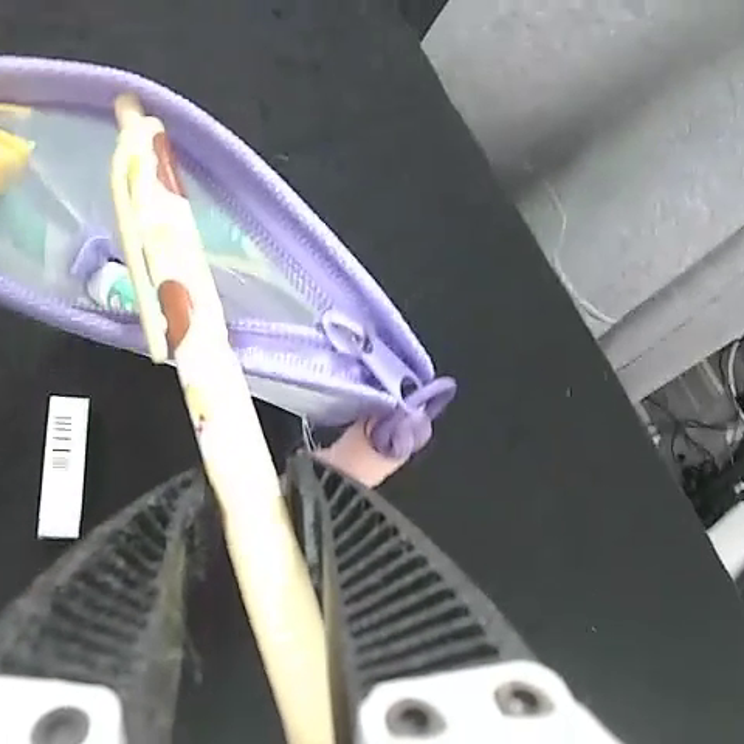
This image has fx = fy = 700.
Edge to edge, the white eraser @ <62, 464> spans two centimetres.
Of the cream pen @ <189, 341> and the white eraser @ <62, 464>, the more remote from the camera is the white eraser.
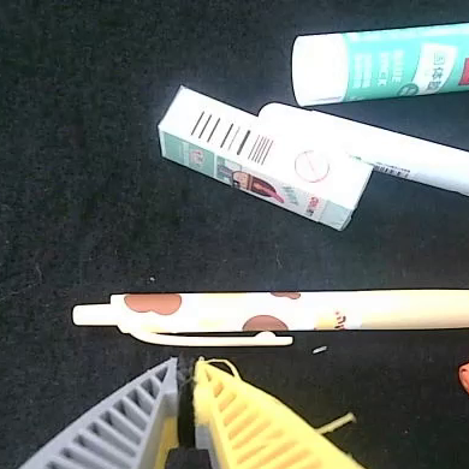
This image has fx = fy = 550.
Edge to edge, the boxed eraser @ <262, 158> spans two centimetres.
